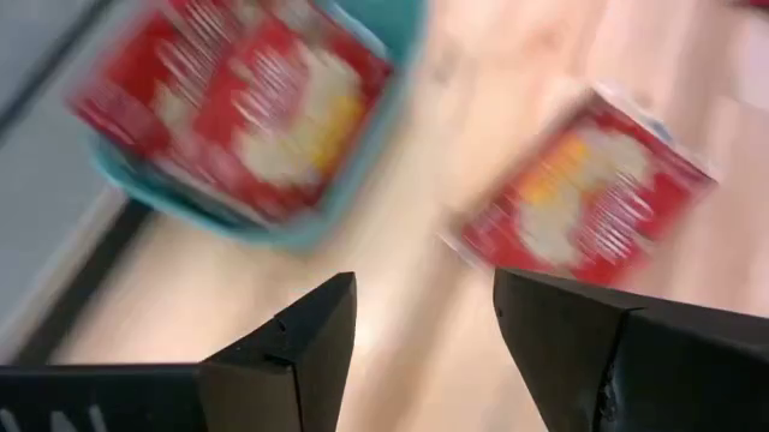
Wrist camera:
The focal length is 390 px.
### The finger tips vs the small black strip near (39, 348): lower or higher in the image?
higher

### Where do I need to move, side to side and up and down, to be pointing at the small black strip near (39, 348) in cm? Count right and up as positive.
[-23.4, -10.6]

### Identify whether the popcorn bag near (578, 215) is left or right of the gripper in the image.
right

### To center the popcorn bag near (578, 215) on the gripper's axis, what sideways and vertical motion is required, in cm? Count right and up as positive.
[11.8, -3.1]

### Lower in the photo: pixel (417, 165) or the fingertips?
the fingertips

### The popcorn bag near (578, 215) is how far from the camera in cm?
26.2

